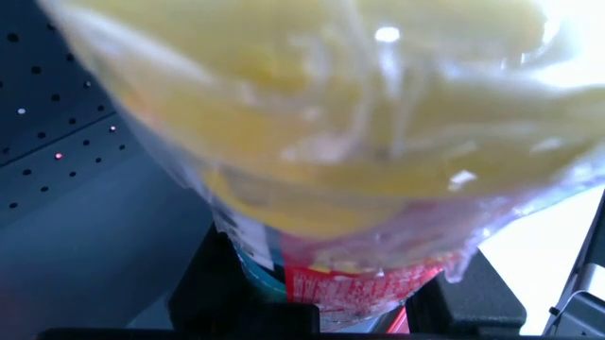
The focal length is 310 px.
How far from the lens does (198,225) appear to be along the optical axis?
301mm

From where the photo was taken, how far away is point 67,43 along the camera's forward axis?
23.7 cm

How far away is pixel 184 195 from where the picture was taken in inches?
12.53
